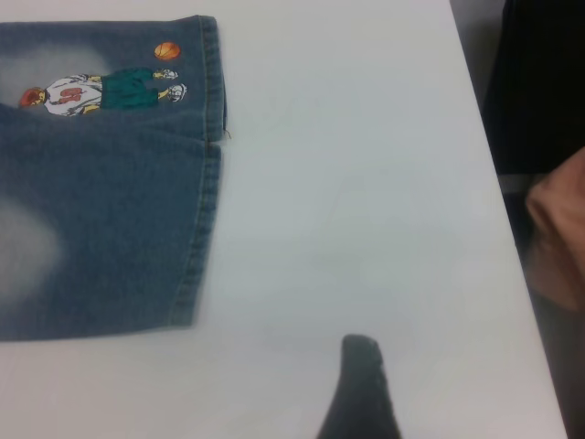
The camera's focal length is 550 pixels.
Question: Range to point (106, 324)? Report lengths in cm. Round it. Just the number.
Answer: 44

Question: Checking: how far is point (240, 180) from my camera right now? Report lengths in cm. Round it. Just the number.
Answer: 52

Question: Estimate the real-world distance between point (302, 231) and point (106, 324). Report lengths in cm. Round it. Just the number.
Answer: 18

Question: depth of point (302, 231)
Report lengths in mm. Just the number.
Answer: 491

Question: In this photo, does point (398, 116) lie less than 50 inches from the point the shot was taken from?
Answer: Yes.

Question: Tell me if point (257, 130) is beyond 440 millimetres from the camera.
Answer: Yes.

